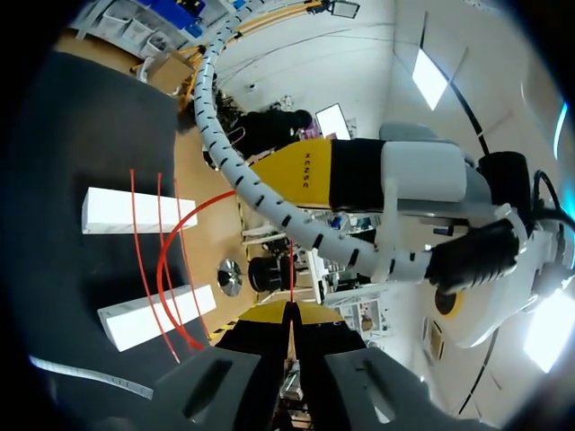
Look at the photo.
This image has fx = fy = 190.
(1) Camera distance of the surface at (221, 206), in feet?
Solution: 6.2 feet
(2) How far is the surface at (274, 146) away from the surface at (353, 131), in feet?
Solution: 11.3 feet
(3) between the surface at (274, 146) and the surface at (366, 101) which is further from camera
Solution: the surface at (366, 101)
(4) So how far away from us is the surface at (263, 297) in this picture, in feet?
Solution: 7.2 feet
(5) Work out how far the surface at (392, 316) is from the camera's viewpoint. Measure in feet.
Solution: 12.7 feet
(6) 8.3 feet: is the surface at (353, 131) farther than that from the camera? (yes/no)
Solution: yes
